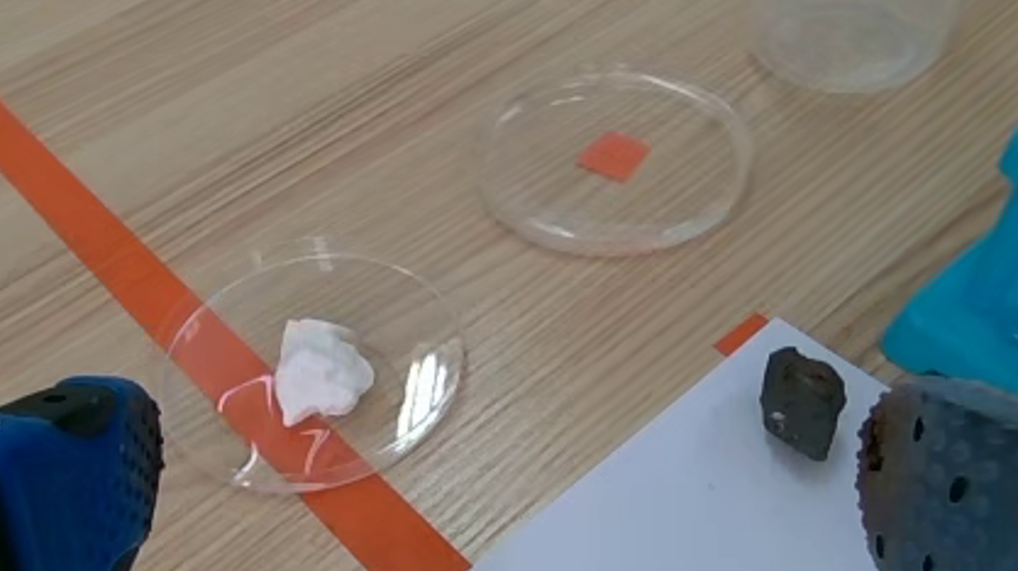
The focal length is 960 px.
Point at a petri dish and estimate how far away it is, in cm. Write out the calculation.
Location: (621, 159)
Edge pixels: (484, 161), (750, 161)
Span in the image = 750 - 484 = 266 px
Physical span ≈ 8.8 cm
Distance from the camera = focal length * physical span / span in the image = 960 * 8.8 / 266 = 31.8 cm
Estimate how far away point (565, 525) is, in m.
0.24
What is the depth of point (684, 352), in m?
0.27
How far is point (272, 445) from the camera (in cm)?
26.5
